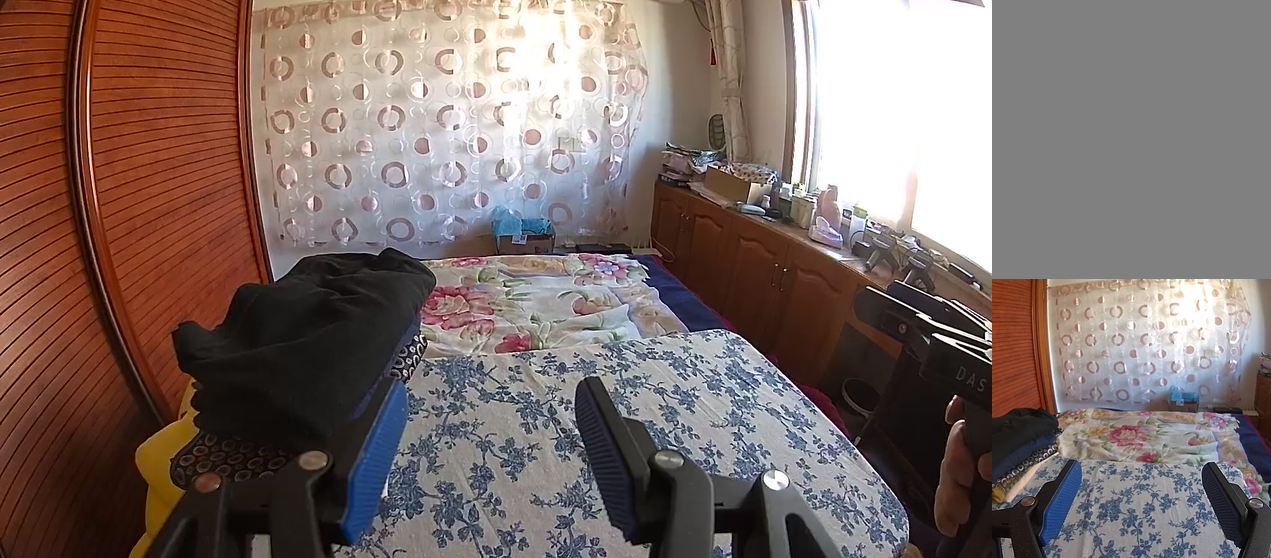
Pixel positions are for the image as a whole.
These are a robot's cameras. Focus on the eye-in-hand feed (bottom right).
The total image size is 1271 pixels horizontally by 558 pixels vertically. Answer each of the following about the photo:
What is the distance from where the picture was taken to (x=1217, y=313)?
1681 mm

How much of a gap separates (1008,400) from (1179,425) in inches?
44.74

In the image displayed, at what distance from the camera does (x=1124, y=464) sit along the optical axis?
1.646 ft

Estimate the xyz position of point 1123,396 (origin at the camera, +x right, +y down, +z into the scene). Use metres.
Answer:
(-0.092, -0.259, 2.246)

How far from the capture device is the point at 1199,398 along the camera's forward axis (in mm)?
2045

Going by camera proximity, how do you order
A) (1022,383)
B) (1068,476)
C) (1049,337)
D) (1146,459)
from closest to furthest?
(1068,476) < (1146,459) < (1022,383) < (1049,337)

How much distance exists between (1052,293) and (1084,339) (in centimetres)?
78.8

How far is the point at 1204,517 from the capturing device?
33.6 cm

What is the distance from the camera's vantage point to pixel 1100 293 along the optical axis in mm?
1827

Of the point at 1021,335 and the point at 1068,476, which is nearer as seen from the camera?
the point at 1068,476

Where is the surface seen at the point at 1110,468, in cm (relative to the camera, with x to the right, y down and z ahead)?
(-5.6, 12.9, 49.1)

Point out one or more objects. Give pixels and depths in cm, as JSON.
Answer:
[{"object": "pink-flowered quilt", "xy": [1141, 436], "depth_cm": 122.2}, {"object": "cardboard box", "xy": [1186, 404], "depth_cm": 190.6}]

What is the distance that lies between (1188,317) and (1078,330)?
4.092ft

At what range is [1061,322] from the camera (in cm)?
202.6

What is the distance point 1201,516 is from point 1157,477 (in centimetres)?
14.6

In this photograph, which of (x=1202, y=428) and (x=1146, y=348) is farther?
(x=1146, y=348)

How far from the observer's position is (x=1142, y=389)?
7.138 feet

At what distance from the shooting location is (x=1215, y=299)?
1622 mm
